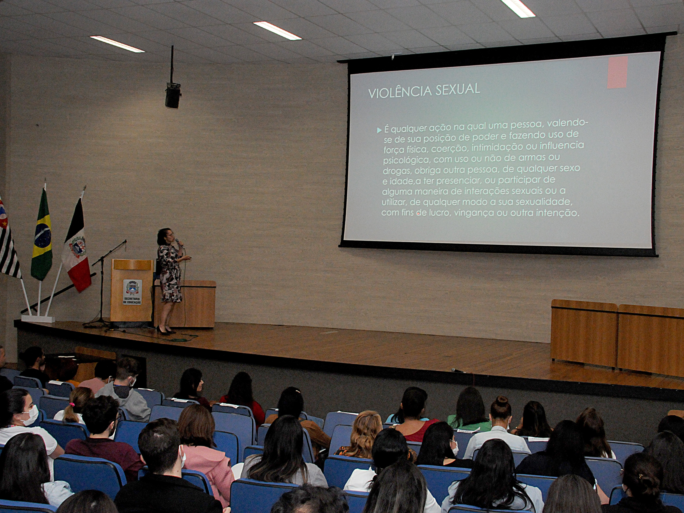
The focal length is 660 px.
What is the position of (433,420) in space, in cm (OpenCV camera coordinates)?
(61, 109, 439)

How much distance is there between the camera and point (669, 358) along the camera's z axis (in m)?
6.18

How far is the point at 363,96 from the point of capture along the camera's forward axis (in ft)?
31.3

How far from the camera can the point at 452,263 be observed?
30.2 ft

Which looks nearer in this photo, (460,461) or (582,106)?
(460,461)

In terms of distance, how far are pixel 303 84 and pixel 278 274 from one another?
2902 mm

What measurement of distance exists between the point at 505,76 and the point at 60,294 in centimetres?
745

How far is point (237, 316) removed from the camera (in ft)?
33.3

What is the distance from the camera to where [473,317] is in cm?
908

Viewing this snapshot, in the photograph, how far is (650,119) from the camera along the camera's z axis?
7966 millimetres

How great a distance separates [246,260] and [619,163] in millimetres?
5414

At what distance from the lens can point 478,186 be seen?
883cm

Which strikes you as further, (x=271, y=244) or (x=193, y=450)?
(x=271, y=244)

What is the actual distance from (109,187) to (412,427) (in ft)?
25.7

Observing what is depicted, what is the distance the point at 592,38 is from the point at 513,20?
1.21 m

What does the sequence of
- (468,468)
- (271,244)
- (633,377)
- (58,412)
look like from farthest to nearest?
(271,244), (633,377), (58,412), (468,468)

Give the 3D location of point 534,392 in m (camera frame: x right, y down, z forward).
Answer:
(1.77, 1.26, 6.08)

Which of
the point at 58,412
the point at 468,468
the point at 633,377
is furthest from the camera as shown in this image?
the point at 633,377

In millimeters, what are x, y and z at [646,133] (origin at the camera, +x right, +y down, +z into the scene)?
(3687, -1492, 7993)

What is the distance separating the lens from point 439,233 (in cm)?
903

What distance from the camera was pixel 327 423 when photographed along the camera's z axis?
15.7ft

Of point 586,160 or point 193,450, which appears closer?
point 193,450

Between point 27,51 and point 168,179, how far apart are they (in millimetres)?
2834
